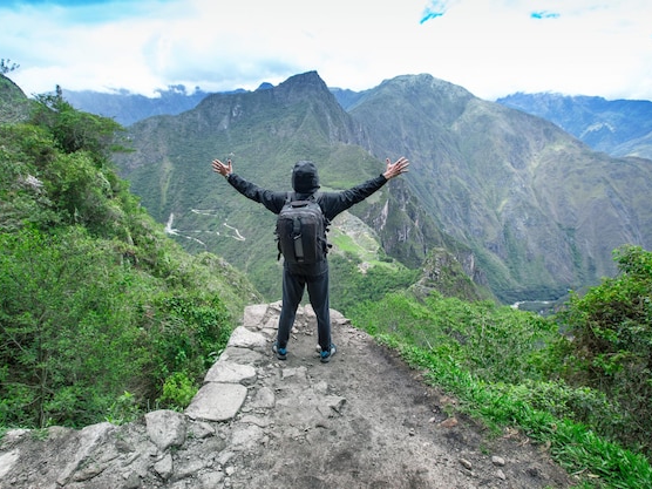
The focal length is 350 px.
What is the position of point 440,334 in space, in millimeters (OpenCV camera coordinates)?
(3962, 3148, 12494)

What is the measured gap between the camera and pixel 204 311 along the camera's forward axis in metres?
6.02

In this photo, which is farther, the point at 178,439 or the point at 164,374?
the point at 164,374

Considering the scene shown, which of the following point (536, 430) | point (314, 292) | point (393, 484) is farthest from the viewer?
point (314, 292)

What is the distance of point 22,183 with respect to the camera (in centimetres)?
763

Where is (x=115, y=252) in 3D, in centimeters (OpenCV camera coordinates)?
(-545, 21, 892)

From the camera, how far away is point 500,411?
13.2 feet

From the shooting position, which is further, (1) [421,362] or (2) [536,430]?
(1) [421,362]

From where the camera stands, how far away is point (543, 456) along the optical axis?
347cm

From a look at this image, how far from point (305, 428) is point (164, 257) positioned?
10.0 m

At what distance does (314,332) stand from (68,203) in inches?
323

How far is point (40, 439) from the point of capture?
3.00m

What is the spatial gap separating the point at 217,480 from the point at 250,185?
3.46m

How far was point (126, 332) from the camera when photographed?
4.54m

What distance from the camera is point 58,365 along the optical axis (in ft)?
12.4

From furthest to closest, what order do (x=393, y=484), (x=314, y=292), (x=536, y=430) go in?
(x=314, y=292) → (x=536, y=430) → (x=393, y=484)

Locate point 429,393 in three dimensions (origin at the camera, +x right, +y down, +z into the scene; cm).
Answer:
(133, 192, 462)

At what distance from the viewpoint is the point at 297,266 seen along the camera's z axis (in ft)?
14.8

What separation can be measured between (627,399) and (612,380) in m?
0.56

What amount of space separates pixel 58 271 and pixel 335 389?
3.75 meters

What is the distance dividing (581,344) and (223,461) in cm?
556

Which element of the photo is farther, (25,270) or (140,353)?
(140,353)

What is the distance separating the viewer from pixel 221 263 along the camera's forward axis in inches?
1078
